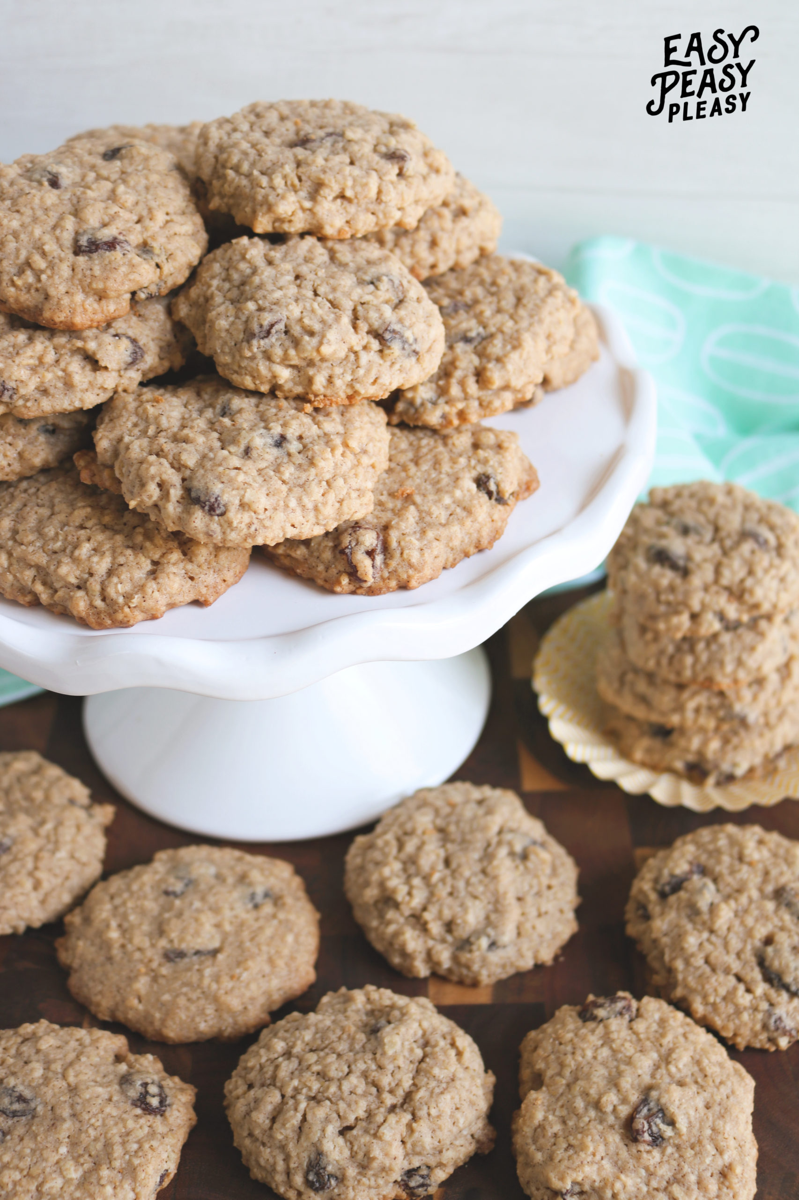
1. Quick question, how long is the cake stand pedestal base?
about 10.8 cm
